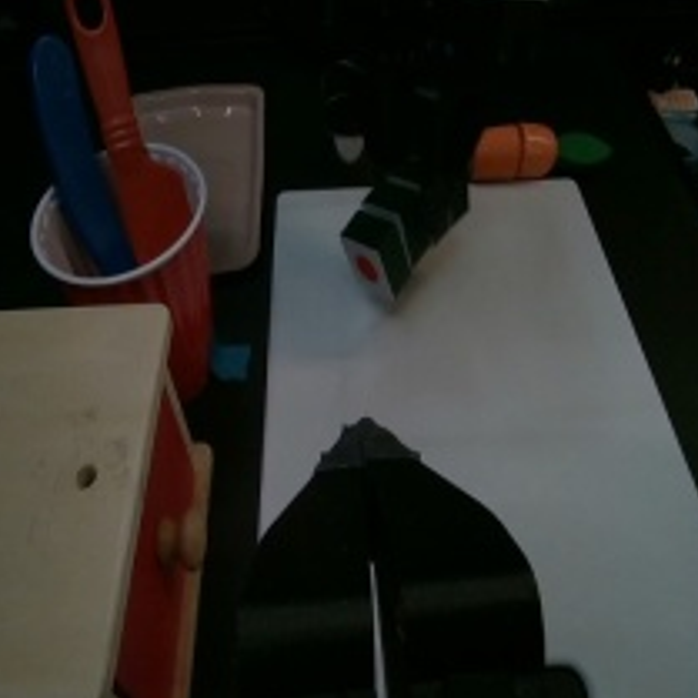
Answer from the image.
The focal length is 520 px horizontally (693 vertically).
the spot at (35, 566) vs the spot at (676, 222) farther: spot at (676, 222)
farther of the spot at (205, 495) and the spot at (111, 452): spot at (205, 495)
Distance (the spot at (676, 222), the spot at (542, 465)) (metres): 0.23
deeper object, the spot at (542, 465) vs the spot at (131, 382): spot at (542, 465)
